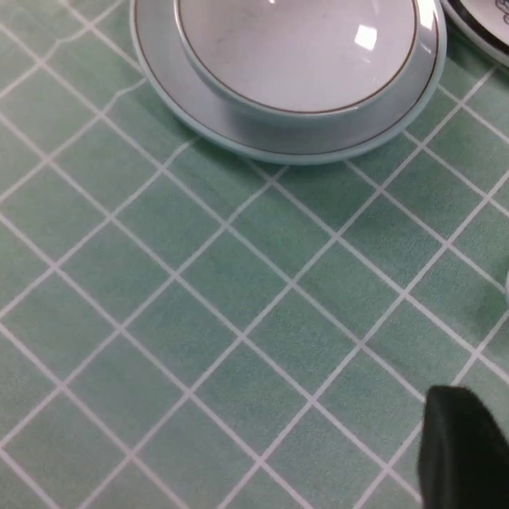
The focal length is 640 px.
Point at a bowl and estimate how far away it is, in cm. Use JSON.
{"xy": [303, 59], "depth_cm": 35.6}
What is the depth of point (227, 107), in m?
0.353
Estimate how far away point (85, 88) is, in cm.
36.7
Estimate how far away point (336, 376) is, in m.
0.329
